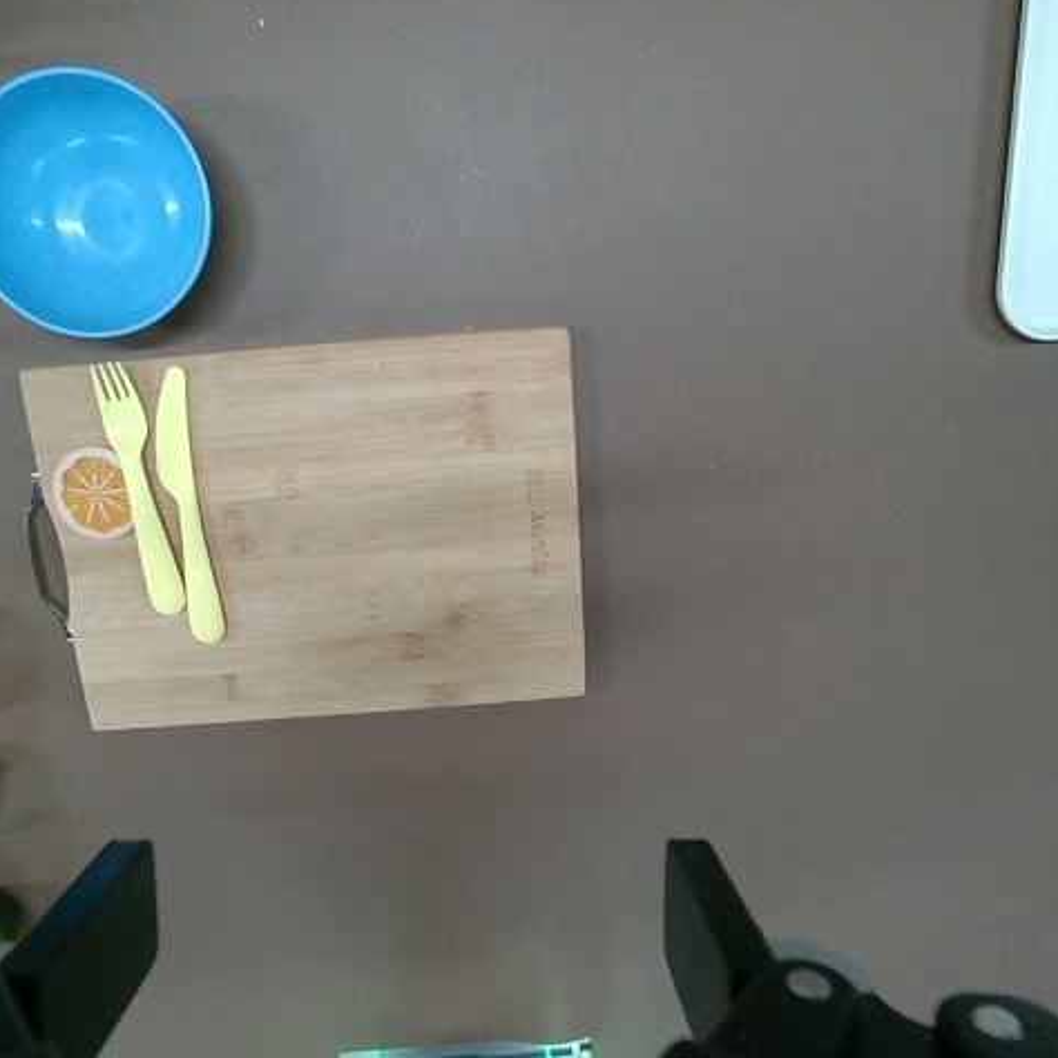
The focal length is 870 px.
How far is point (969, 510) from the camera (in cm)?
55.7
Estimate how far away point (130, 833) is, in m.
0.60
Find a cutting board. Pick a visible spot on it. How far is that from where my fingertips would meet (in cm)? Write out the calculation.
Where the fingertips would meet: at (412, 859), depth ~ 16.4 cm
Cutting board: at (387, 483), depth ~ 53.3 cm
Forward = object depth - fingertip depth = 53.3 - 16.4 = 36.9 cm
Right of the fingertips ~ -3.9 cm
Down from the fingertips ~ -9.2 cm
Straight-line distance = sqrt(forward**2 + right**2 + down**2) = sqrt(36.9**2 + (-3.9)**2 + (-9.2)**2) = 38.2 cm
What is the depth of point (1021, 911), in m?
0.63
